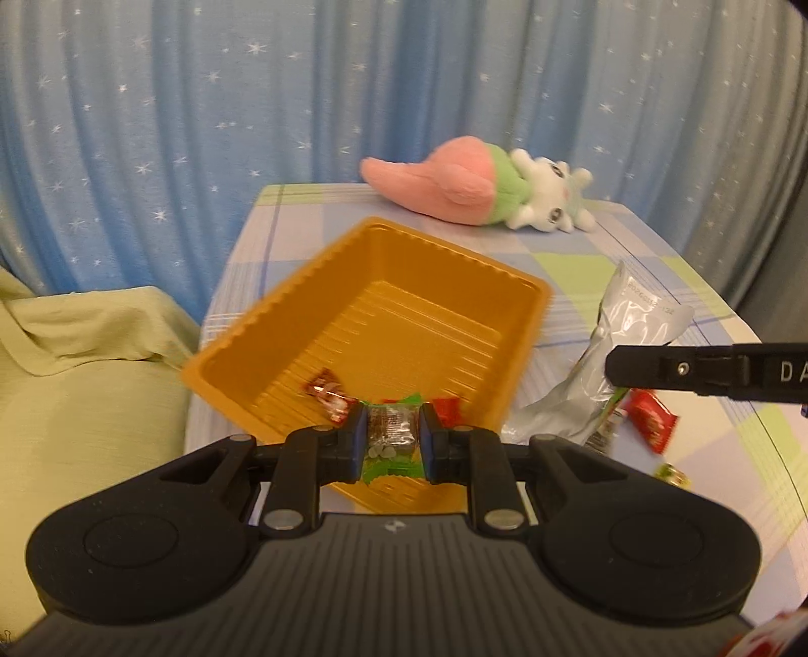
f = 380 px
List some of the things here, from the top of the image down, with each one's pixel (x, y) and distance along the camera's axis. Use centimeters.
1. blue star curtain: [139, 138]; 53.8 cm
2. plush toy: [467, 180]; 46.4 cm
3. orange plastic tray: [394, 310]; 39.8 cm
4. red candy wrapper: [325, 387]; 30.2 cm
5. red candy wrapper: [447, 410]; 27.8 cm
6. red candy wrapper: [654, 422]; 28.1 cm

